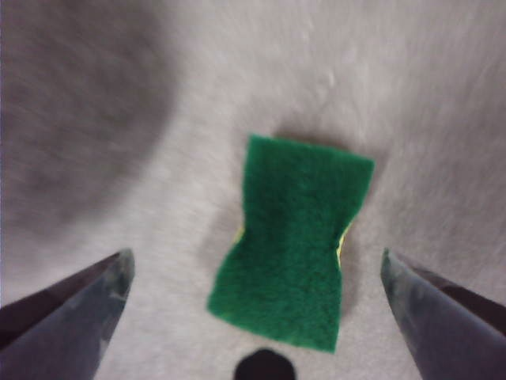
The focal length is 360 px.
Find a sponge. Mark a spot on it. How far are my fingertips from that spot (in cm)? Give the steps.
Where the fingertips would meet: pixel (258, 257), depth ≈ 13.4 cm
Sponge: pixel (277, 289), depth ≈ 17.6 cm
Forward = object depth − fingertip depth = 17.6 − 13.4 = 4.2 cm
Right of the fingertips ≈ 0.9 cm
Down from the fingertips ≈ 2.4 cm
Total distance = √(forward² + right² + down²) = √(4.2² + 0.9² + 2.4²) = 4.9 cm
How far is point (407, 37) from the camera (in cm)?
21.6
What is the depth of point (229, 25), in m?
0.233
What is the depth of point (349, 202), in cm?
18.2
